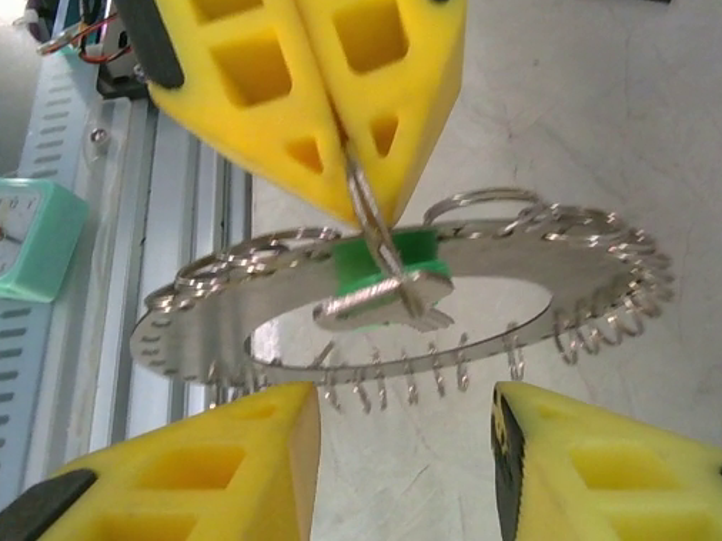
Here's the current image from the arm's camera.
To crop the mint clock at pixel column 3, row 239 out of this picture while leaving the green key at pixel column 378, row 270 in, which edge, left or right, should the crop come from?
left
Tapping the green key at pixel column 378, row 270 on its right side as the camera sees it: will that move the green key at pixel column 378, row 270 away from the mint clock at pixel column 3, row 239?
no
